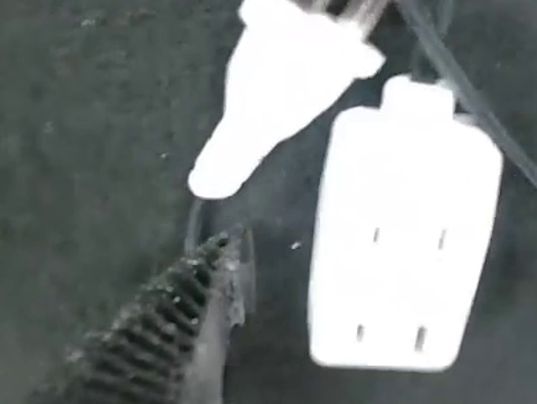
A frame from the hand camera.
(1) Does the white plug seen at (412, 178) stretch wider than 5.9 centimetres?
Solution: no
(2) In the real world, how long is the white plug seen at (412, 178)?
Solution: The longest measurement of the white plug seen at (412, 178) is around 5.5 centimetres.
